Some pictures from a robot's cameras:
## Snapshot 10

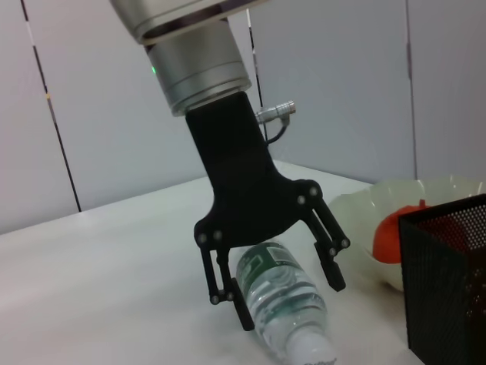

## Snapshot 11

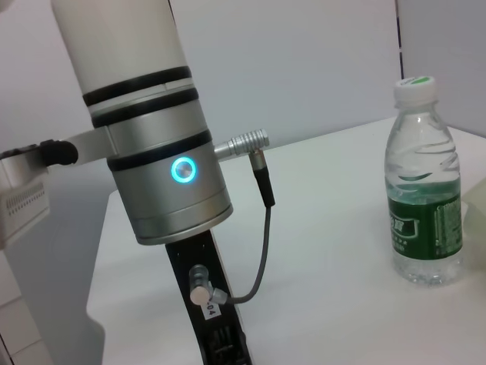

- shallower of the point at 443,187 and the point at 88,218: The point at 443,187
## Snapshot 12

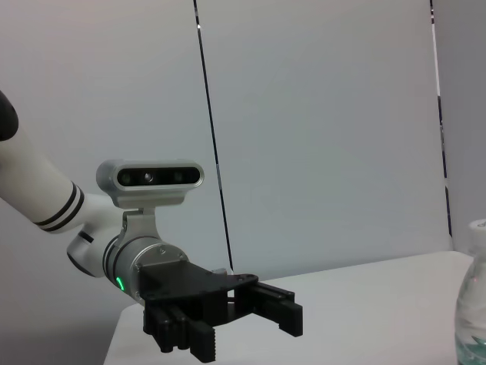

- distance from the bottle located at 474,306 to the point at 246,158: 0.536 meters
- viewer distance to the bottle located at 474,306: 0.311 meters
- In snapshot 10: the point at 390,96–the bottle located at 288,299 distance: 0.415 meters
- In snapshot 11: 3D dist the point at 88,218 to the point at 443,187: 0.675 meters
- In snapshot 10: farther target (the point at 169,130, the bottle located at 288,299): The point at 169,130
